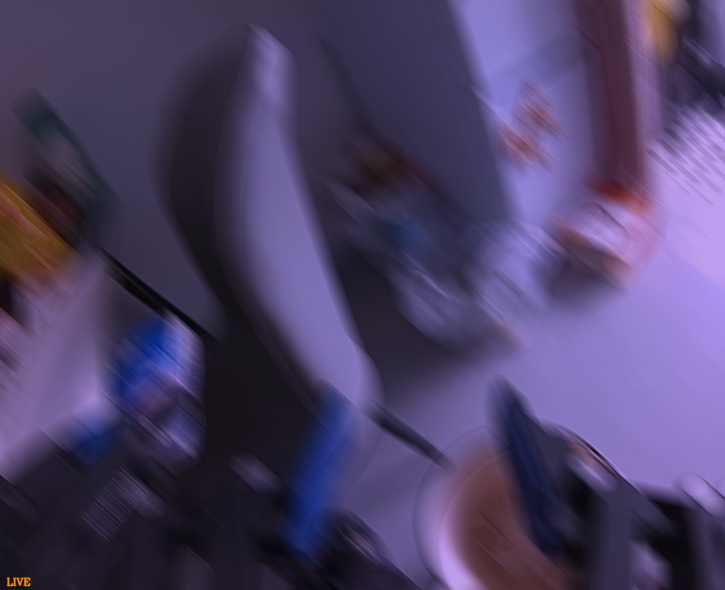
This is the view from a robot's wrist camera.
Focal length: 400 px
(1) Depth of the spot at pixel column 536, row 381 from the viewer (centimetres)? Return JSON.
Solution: {"value_cm": 88.6}
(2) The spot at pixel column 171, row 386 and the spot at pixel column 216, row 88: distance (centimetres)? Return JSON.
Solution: {"value_cm": 46.1}
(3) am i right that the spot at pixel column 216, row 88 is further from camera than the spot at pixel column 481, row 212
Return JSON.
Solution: {"value": false}
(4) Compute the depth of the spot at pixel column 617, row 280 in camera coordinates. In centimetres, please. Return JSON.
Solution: {"value_cm": 93.9}
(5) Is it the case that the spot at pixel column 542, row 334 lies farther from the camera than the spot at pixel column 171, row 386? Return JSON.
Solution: {"value": true}
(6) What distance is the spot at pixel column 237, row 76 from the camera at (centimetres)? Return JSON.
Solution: {"value_cm": 33.6}
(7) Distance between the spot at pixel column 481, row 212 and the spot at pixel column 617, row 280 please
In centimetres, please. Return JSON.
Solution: {"value_cm": 42.8}
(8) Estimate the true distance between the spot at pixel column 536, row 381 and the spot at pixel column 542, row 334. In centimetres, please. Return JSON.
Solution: {"value_cm": 14.0}
